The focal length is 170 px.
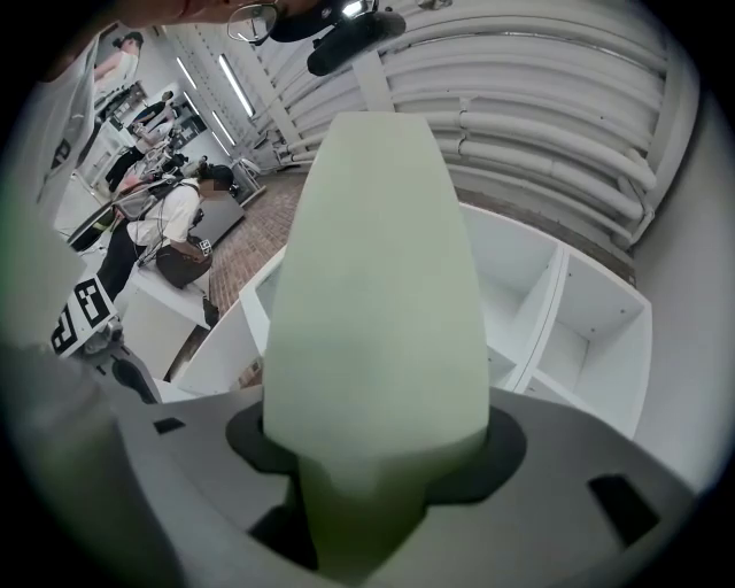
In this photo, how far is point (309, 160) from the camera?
1881 millimetres

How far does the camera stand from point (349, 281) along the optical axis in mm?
61

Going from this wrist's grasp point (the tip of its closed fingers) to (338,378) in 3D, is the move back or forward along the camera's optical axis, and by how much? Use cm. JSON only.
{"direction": "back", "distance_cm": 5.3}

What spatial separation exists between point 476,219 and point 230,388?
1184 millimetres

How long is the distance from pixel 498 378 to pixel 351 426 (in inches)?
13.04

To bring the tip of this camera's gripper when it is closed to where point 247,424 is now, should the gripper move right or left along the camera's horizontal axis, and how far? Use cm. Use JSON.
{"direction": "left", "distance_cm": 3.9}

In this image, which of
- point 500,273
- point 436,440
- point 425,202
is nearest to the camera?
point 436,440

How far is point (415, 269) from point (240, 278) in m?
1.546

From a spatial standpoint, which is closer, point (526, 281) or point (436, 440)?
point (436, 440)

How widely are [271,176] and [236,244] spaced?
2659mm

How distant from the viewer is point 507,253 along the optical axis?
0.416 m

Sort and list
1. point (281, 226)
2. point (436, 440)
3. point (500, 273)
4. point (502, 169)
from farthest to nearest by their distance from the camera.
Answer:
point (281, 226), point (502, 169), point (500, 273), point (436, 440)

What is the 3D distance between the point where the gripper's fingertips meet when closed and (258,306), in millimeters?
455

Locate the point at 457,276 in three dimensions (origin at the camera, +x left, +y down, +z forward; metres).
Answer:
(-0.032, -0.006, 0.061)

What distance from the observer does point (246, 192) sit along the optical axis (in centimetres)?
246.4

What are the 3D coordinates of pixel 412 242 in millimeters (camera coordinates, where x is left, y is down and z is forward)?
(-16, -19, 64)

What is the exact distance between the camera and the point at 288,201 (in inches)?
67.26

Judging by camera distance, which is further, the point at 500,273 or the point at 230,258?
the point at 230,258

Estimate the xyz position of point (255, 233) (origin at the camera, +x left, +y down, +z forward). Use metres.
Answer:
(1.193, -0.618, 1.552)

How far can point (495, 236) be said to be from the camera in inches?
16.17

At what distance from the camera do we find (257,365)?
28.75 inches

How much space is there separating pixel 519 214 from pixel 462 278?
3.900 ft

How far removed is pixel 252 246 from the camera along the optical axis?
141.7 centimetres

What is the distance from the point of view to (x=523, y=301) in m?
0.438

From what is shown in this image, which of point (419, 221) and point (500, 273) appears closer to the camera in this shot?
point (419, 221)

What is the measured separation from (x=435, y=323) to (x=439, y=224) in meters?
0.040

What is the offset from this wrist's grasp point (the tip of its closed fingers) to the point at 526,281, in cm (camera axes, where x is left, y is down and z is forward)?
(-47.5, -8.8, 31.2)
